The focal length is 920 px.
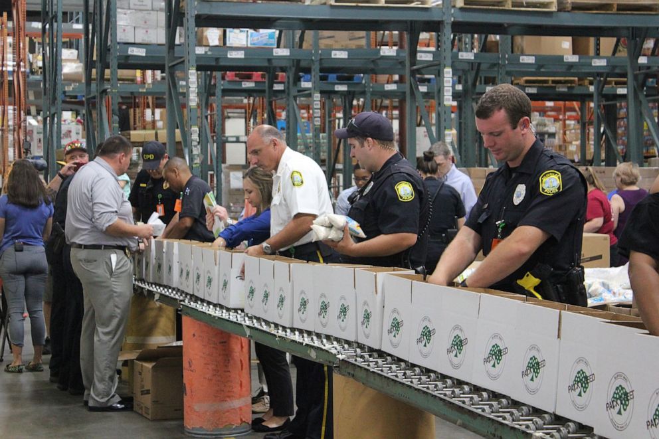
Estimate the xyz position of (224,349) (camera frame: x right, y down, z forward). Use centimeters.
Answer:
(-67, 83, 588)

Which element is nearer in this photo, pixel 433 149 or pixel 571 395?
pixel 571 395

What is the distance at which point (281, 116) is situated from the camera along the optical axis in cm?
2534

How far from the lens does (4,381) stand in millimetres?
8102

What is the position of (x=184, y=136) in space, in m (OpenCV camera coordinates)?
(-1.61, -0.92, 10.16)

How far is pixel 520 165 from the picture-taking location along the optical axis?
358 centimetres

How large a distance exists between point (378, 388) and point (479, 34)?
9.04 meters

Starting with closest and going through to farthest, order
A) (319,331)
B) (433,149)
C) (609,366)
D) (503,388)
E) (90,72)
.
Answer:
(609,366)
(503,388)
(319,331)
(433,149)
(90,72)

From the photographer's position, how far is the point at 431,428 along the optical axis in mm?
3904

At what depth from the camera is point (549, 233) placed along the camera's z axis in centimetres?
336

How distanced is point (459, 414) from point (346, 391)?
0.96 meters

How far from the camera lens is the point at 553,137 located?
2244 cm

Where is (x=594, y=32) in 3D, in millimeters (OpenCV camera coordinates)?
(3433, -2429, 11898)

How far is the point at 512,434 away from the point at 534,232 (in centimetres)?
94

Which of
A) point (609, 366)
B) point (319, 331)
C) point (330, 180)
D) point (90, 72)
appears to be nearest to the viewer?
point (609, 366)

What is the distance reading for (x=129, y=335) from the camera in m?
7.93

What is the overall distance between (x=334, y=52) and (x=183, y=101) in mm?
5076

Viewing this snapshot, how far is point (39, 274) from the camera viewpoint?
27.7ft

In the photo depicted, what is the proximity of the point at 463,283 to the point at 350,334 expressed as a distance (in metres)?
0.59

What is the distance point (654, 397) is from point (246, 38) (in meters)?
12.3

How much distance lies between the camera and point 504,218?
361cm

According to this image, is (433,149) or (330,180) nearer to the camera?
(433,149)

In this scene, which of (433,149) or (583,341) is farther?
(433,149)
